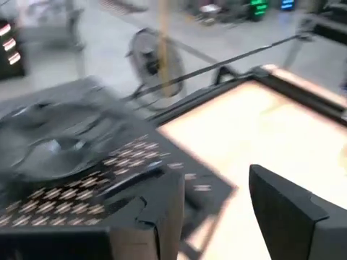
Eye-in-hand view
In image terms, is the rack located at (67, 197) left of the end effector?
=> yes
